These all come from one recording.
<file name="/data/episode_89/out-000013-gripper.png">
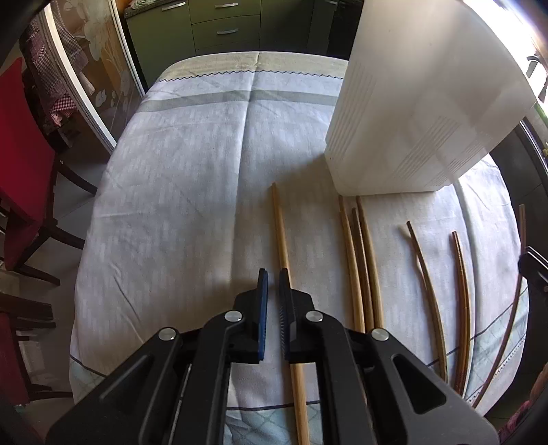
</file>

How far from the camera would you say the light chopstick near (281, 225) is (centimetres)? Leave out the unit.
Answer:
14.6
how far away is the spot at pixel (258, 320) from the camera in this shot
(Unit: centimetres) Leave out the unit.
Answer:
7.9
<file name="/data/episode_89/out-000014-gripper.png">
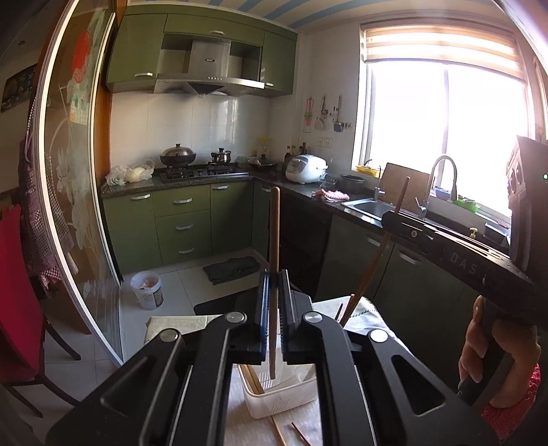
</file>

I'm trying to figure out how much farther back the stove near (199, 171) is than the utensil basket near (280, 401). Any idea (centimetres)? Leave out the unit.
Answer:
150.1
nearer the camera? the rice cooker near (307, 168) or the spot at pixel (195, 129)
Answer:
rice cooker near (307, 168)
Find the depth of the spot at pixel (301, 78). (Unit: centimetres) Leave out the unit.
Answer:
172.4
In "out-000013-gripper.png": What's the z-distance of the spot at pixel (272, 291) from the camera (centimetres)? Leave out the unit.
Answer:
13.1
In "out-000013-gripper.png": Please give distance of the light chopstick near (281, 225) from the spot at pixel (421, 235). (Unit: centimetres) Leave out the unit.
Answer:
12.5
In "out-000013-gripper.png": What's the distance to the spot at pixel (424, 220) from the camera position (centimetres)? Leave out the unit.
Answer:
15.6
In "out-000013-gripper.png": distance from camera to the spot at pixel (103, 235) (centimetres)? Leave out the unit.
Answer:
13.6
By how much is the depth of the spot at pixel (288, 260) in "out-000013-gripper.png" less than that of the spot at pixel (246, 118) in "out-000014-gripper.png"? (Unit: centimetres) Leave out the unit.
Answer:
194.2
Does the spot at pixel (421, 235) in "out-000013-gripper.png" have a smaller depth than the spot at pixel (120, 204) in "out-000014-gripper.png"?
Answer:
Yes.
